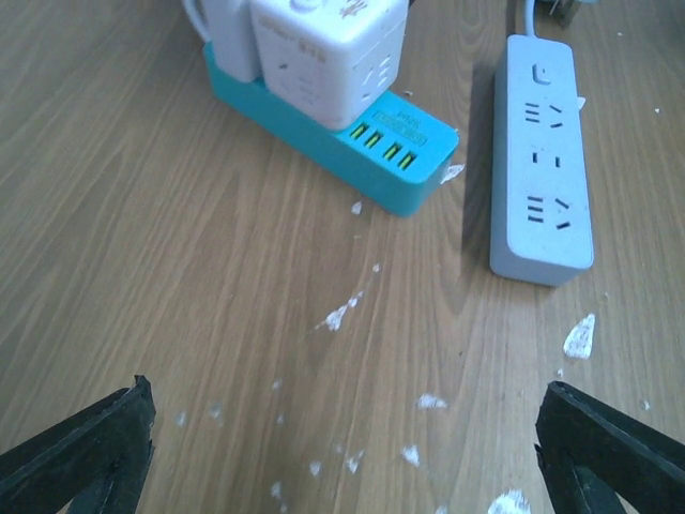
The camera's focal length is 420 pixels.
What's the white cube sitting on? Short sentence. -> The white cube is on the teal power strip.
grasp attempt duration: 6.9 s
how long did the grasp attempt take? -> 6.9 s
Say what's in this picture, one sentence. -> Two power strips, one teal with a white cube adapter plugged in and one pale, sit on a worn wood-grain surface with a gripper's dark fingers at the bottom edge.
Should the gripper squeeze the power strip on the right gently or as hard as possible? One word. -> Gently
Where along the depth axis is the grey power strip seen at <541, 182>, counting from the camera? -> 222 millimeters.
Please report how much more distance separates the camera from the teal socket strip seen at <322, 150> than from the white cube adapter seen at <322, 55>. -> 55 millimeters.
